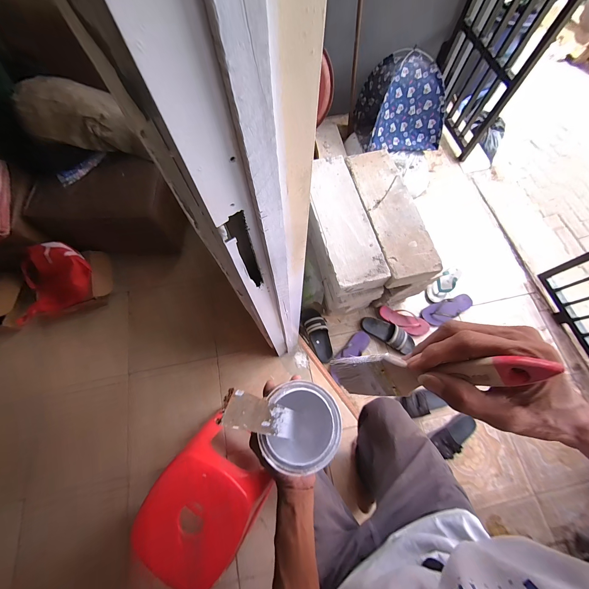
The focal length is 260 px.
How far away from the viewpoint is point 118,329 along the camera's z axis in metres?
1.239

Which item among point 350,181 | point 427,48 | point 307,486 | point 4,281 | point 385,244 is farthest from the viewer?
point 427,48

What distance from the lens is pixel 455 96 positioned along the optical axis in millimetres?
1678

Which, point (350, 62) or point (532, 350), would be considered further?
point (350, 62)

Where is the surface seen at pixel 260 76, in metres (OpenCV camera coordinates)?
(-0.017, -0.111, 0.133)

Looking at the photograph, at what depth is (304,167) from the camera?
22.7 centimetres

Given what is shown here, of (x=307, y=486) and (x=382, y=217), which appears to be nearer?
(x=307, y=486)

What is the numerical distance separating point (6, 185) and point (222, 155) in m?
1.488

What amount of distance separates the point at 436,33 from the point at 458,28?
0.466 ft

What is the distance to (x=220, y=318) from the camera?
1.215m

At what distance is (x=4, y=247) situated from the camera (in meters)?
1.171

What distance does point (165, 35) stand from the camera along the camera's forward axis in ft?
0.353

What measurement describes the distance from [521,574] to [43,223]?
1.643 meters

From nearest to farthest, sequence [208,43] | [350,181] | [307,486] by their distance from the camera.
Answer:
1. [208,43]
2. [307,486]
3. [350,181]

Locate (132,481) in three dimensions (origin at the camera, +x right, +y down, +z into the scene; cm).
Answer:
(-64.8, 75.1, 104.4)

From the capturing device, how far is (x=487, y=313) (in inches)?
53.97

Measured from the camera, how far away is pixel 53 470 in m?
1.090

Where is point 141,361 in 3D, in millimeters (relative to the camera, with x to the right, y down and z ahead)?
(-701, 307, 1195)

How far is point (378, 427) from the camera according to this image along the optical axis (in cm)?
72.7

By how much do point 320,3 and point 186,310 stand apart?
1.269 metres

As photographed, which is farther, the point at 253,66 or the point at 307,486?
the point at 307,486

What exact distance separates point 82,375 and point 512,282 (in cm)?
224.5

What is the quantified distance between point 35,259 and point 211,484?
3.870 ft
